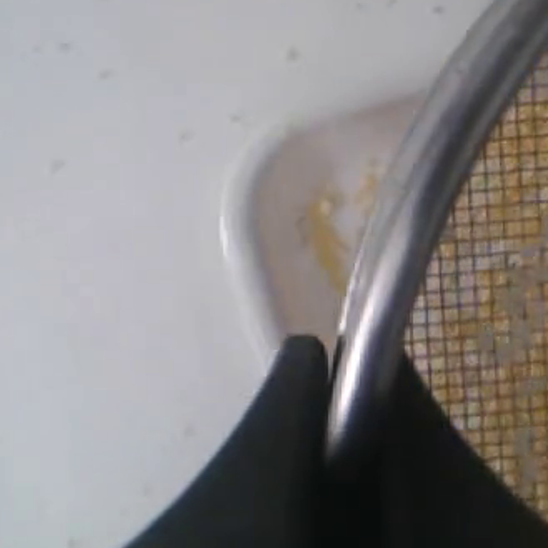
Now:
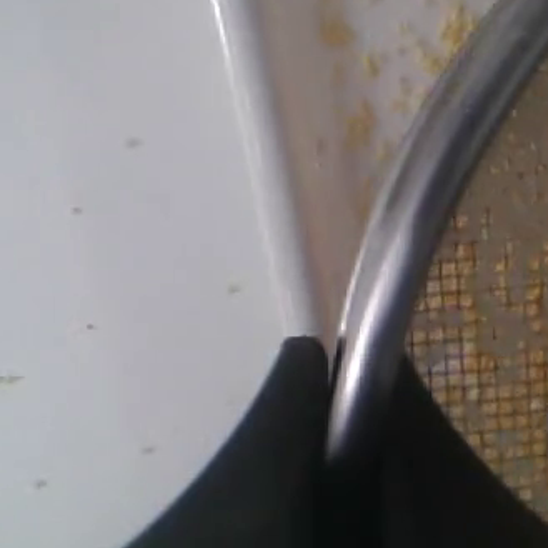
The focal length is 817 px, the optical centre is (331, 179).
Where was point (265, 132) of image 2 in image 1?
hidden
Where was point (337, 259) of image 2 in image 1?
hidden
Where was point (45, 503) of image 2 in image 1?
out of view
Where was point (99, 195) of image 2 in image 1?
[148, 486]
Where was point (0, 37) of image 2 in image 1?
[65, 363]
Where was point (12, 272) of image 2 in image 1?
out of view
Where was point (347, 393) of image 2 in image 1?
moved
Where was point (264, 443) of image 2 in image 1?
on the gripper
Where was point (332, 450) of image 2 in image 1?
on the gripper
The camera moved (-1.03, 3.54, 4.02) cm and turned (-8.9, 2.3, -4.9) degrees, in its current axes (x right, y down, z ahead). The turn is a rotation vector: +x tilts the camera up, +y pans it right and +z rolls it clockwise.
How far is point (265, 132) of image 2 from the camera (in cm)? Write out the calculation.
Same point in image 1: hidden, so can't triangulate
Depth ~ 16.4 cm
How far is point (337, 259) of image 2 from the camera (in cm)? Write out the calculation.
Same point in image 1: hidden, so can't triangulate
Depth ~ 17.0 cm
